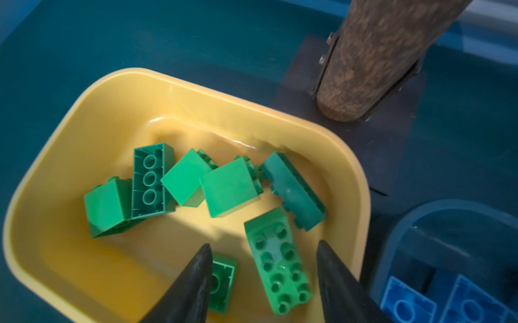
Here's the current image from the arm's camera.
Q: From the gripper, is the oblong green lego seen at (277, 265) toward the right or left edge of the image?
A: right
Q: Would a 1.8 inches advance along the gripper axis move the fingertips beyond the level of the yellow-orange tub seen at (194, 101)?
A: no
Q: Toward which side of the frame must the oblong green lego seen at (277, 265) be moved to get to the yellow-orange tub seen at (194, 101)? Say left or right.
A: left
Q: If someone slid the oblong green lego seen at (277, 265) over to the yellow-orange tub seen at (194, 101), would it travel up or down in the frame?
A: up
